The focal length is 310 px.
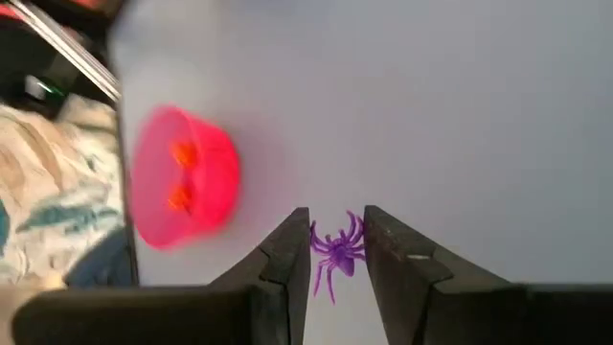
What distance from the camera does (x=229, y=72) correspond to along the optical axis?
10.89 inches

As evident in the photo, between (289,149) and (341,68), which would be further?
(289,149)

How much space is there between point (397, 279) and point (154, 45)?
1.349ft

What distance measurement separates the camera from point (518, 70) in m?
0.140

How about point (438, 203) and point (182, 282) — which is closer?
point (438, 203)

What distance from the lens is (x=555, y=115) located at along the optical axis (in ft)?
0.431

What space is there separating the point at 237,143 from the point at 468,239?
0.617ft

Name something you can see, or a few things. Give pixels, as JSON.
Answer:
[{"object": "purple spider", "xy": [335, 250]}]

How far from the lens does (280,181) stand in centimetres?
23.1

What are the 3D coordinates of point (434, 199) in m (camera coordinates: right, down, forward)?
(0.067, 0.015, 0.161)

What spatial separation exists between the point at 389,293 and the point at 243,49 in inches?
9.44

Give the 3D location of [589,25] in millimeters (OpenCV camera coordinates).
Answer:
(116, -59, 126)

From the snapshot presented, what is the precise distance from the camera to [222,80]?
0.283 metres

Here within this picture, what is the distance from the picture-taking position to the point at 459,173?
15.4 cm

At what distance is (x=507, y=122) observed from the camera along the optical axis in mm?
142

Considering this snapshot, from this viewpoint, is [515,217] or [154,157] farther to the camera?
[154,157]

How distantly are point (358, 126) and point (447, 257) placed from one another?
0.426ft

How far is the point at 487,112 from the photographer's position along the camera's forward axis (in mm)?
148
